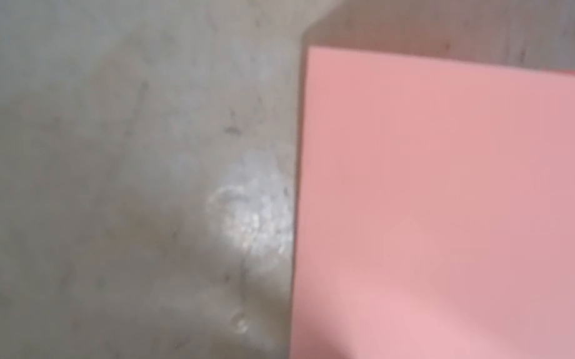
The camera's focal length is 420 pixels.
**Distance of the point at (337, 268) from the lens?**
Roughly 8.4 cm.

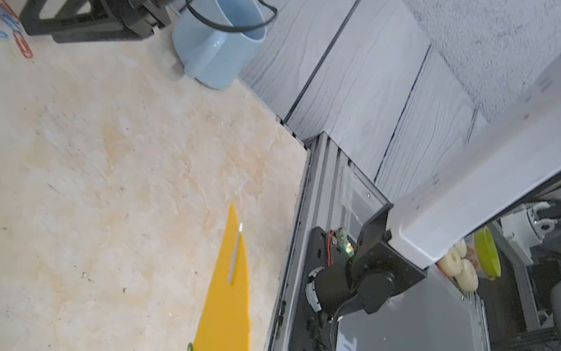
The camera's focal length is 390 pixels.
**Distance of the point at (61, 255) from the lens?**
Roughly 29.5 cm.

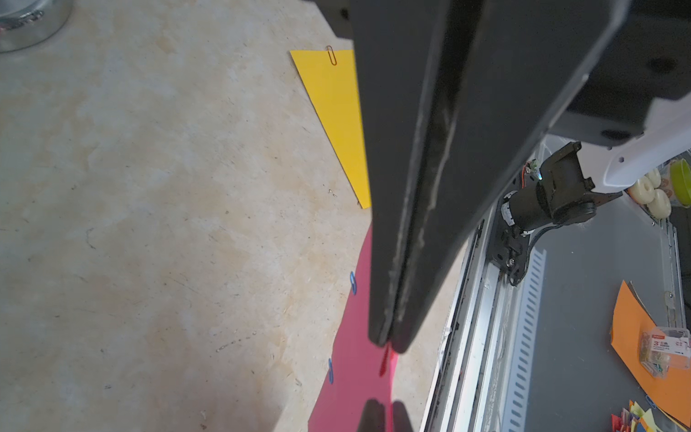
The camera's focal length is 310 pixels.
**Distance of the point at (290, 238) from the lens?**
Roughly 32.8 cm.

